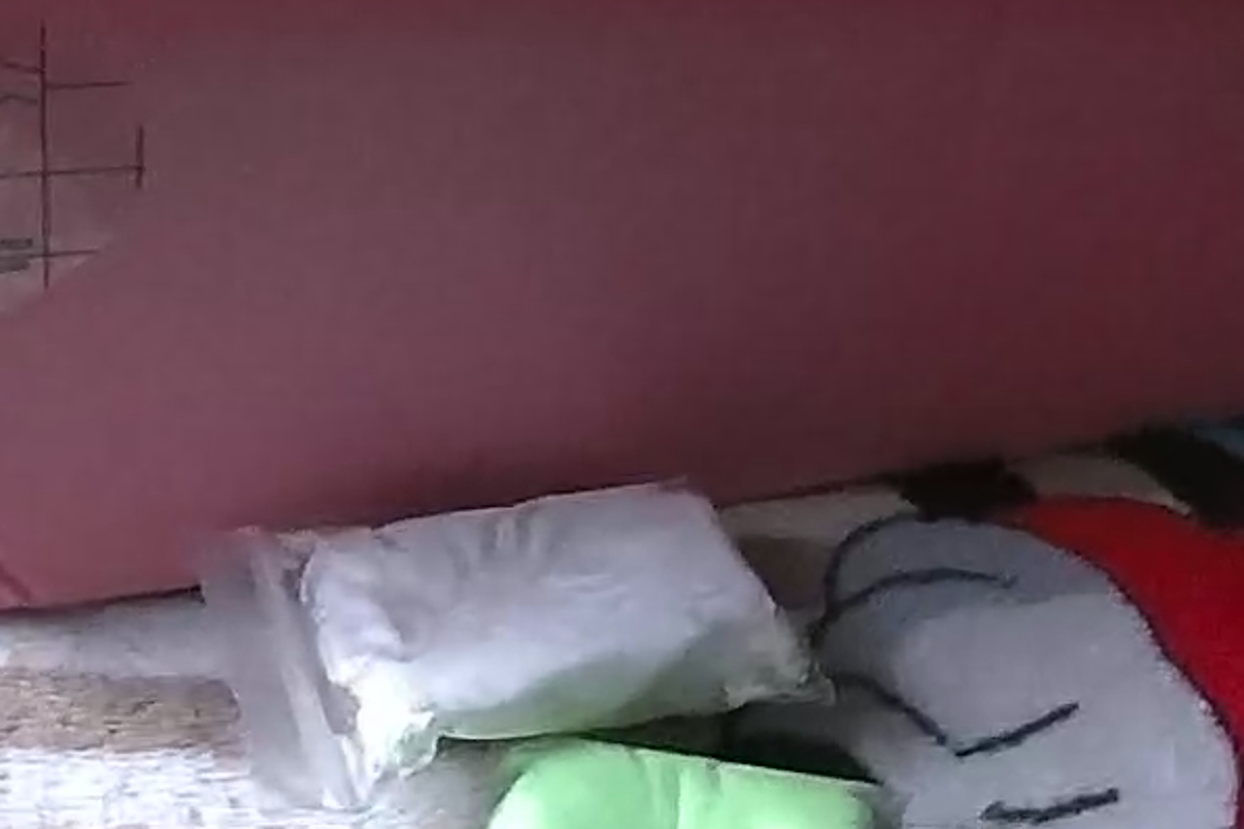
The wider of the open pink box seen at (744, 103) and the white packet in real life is the open pink box.
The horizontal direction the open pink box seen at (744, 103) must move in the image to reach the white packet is left.
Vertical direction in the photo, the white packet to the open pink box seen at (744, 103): up.
